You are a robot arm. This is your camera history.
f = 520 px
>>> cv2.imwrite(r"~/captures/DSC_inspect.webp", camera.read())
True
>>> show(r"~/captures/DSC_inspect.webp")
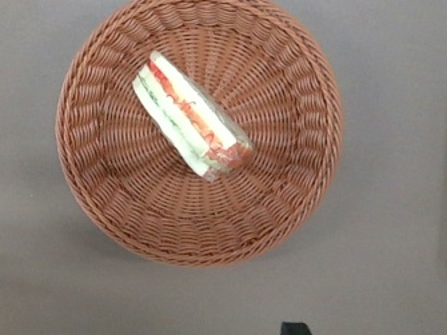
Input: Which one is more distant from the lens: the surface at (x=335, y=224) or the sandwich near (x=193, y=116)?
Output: the surface at (x=335, y=224)
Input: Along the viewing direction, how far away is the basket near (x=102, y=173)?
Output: approximately 56.9 centimetres
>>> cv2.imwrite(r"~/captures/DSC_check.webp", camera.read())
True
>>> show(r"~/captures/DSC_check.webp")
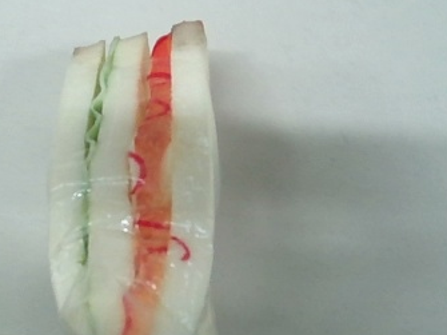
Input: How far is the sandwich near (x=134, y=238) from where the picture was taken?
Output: approximately 12.9 centimetres
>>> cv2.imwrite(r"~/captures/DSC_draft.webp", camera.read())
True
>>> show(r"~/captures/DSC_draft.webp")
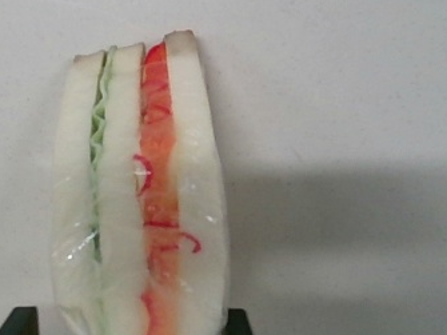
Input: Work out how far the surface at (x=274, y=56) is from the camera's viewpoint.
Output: approximately 19.8 centimetres
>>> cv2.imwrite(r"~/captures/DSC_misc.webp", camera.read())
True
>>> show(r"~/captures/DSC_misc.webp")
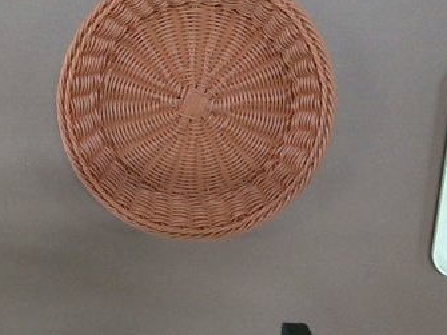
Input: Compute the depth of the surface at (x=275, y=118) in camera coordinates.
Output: approximately 59.7 centimetres
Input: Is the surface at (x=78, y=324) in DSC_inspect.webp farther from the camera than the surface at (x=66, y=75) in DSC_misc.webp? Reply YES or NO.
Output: YES
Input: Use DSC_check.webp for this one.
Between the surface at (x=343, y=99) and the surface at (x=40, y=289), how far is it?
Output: approximately 17.6 centimetres
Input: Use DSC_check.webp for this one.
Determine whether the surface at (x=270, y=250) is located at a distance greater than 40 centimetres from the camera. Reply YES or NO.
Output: NO
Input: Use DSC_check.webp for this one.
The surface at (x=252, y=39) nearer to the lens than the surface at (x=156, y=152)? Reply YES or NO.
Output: NO
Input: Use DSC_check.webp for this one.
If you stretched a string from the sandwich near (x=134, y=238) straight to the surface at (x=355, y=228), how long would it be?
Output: approximately 15.5 centimetres
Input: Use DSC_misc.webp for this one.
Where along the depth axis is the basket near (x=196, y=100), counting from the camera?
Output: approximately 58.5 centimetres
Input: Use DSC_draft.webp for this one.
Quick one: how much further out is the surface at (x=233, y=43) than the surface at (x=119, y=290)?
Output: approximately 6.1 centimetres
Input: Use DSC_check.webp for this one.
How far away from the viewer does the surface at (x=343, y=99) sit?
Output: approximately 24.1 centimetres
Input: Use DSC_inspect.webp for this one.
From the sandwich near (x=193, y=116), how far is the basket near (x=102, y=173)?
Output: approximately 14.8 centimetres
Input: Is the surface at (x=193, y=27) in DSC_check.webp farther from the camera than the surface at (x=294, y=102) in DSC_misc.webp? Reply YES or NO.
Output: NO
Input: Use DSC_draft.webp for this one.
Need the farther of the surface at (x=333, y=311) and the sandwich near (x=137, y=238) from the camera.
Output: the surface at (x=333, y=311)
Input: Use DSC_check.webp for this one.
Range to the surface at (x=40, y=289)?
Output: approximately 25.9 centimetres
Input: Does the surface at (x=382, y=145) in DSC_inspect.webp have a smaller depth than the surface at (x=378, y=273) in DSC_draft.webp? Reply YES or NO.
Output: NO
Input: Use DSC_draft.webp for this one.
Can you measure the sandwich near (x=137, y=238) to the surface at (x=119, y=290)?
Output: approximately 1.5 centimetres
